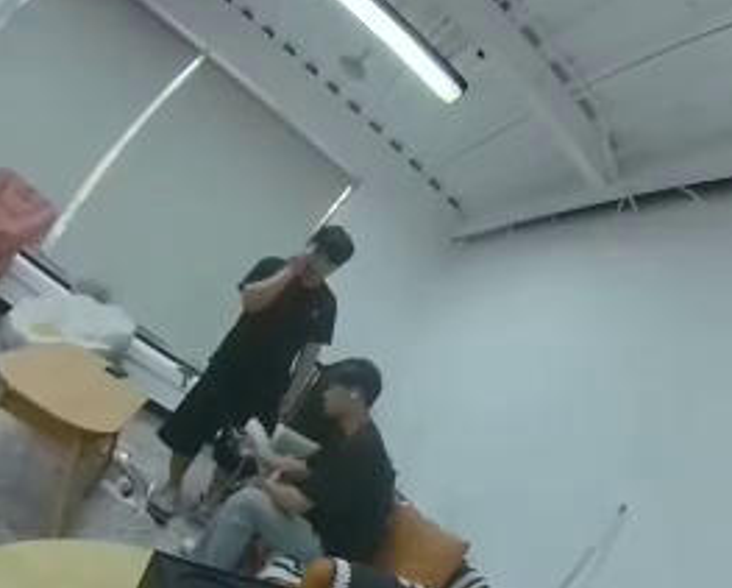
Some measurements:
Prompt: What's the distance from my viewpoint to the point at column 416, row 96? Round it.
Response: 303 centimeters.

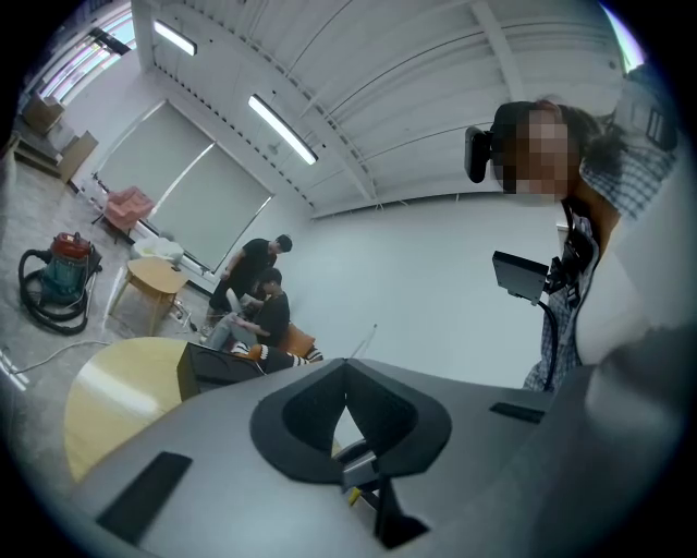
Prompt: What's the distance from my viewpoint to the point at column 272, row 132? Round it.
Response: 203 centimeters.

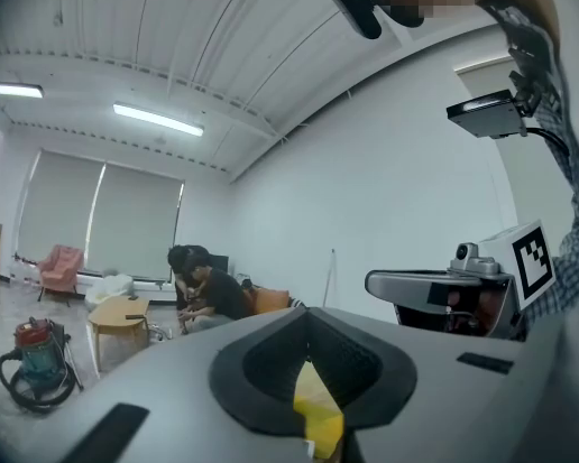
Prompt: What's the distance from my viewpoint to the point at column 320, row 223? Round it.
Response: 156 centimeters.

